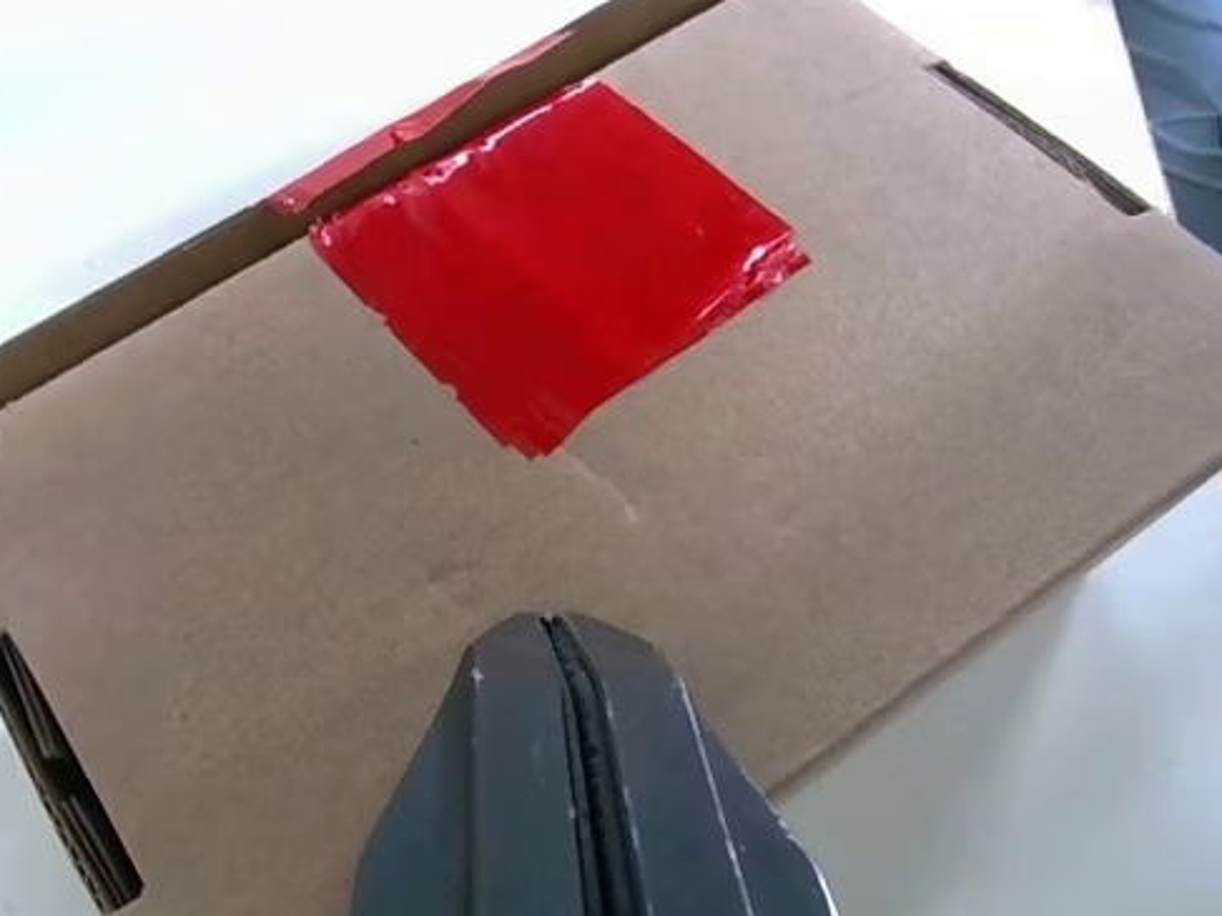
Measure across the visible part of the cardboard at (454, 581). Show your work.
Actual span ≈ 15.3 cm
Edge pixels: (54, 811), (1126, 198)
Span in the image = sqrt((1126 - 54)^2 + (811 - 198)^2) = 1235 px
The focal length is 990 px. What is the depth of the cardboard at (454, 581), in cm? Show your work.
Depth = focal length * actual span / span in the image = 990 * 15.3 / 1235 = 12.3 cm
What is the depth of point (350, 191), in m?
0.14
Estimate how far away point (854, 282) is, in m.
0.12
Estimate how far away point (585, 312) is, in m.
0.12
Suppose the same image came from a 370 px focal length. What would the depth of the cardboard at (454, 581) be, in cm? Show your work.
Depth = focal length * actual span / span in the image = 370 * 15.3 / 1235 = 4.6 cm
